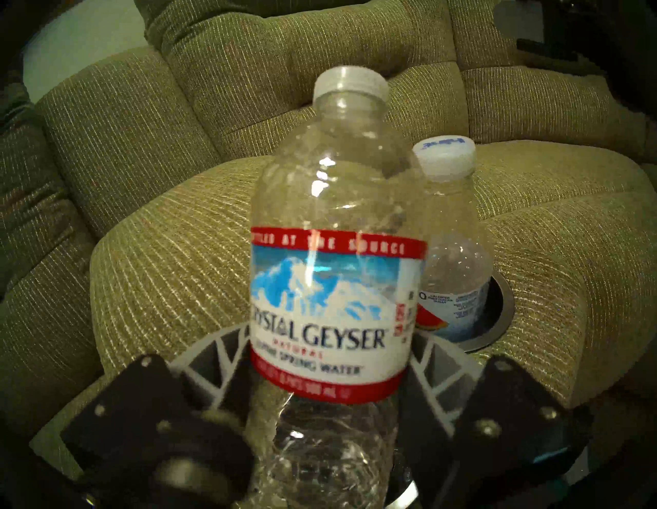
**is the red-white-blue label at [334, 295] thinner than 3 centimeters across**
no

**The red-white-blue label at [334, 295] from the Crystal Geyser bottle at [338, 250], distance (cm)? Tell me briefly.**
Roughly 1.3 centimeters.

